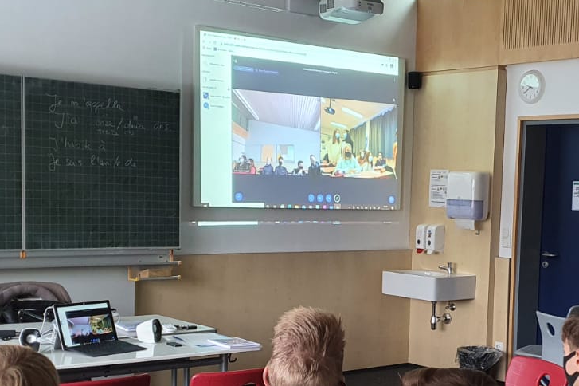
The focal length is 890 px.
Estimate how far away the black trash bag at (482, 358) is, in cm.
698.4
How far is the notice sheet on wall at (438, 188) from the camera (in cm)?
749.6
